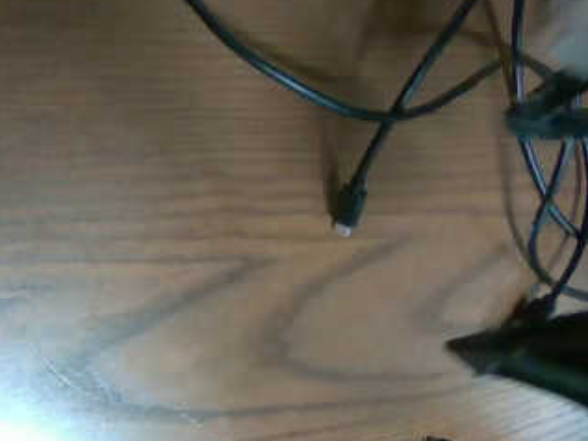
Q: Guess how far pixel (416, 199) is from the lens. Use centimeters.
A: 33.2 cm.
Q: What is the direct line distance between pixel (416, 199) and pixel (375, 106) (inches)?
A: Roughly 2.1 in.
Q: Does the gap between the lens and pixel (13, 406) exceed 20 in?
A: No.
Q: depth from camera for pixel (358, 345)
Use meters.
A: About 0.318 m from the camera.
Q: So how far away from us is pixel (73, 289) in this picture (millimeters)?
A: 237 mm or so.
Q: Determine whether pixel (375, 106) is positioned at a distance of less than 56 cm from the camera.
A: Yes.
